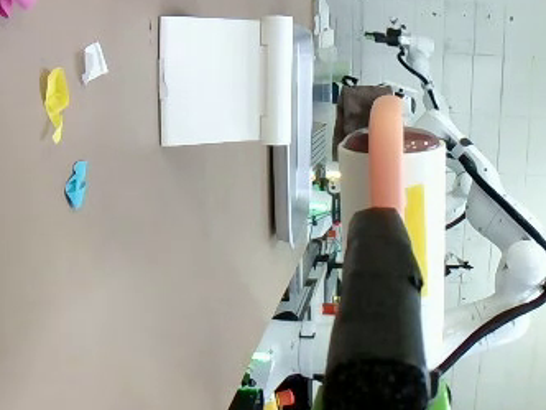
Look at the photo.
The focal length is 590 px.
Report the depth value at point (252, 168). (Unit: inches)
31.4 in, roughly.
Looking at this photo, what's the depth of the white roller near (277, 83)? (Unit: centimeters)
Around 48.6 cm.
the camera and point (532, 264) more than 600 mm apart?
yep
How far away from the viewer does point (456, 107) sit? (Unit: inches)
The camera is 151.6 in from point (456, 107).
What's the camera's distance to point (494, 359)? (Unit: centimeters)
Point (494, 359) sits about 417.0 cm away.
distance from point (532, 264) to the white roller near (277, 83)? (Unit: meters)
Looks like 0.888 m.
